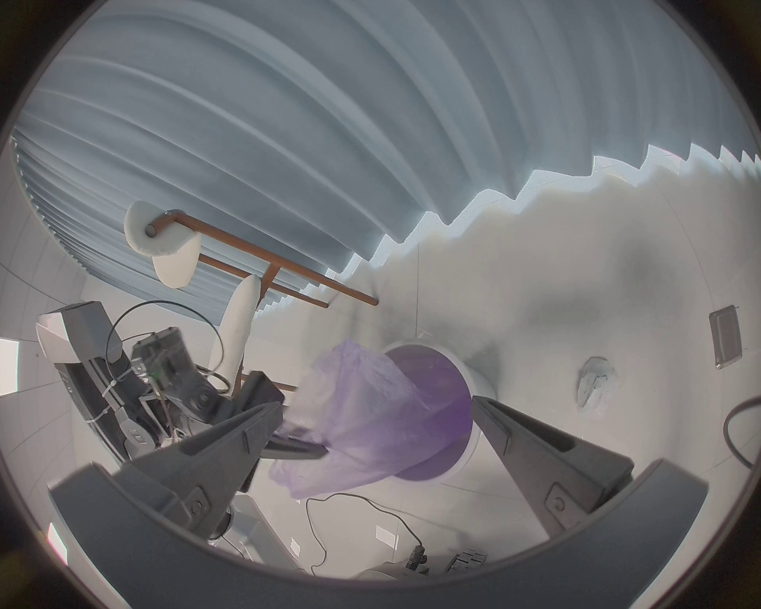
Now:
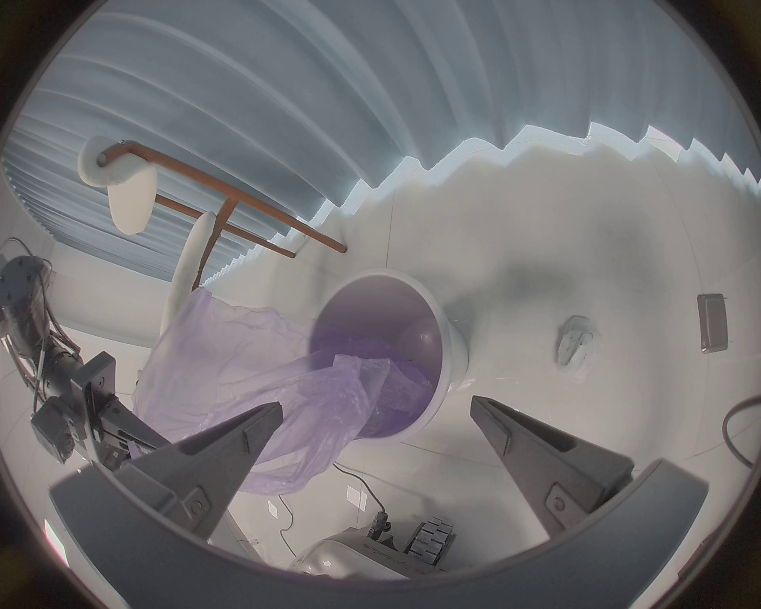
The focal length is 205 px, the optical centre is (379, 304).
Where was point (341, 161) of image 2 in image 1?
[367, 219]
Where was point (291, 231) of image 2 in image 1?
[323, 285]
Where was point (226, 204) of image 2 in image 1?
[269, 269]
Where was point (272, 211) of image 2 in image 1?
[306, 272]
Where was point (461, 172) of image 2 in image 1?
[478, 224]
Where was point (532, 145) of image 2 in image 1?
[542, 189]
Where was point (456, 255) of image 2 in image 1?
[480, 306]
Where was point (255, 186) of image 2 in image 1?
[290, 245]
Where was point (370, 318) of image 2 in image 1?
[407, 373]
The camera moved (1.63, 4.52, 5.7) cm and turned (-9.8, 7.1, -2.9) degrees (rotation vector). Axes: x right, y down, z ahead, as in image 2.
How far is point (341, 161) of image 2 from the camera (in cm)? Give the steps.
Match in image 1: (367, 219)
Lens distortion: too large to triangulate
Depth by eye ≈ 61.0 cm
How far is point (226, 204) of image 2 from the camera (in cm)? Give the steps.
Match in image 1: (269, 269)
Lens distortion: too large to triangulate
Depth by eye ≈ 40.2 cm
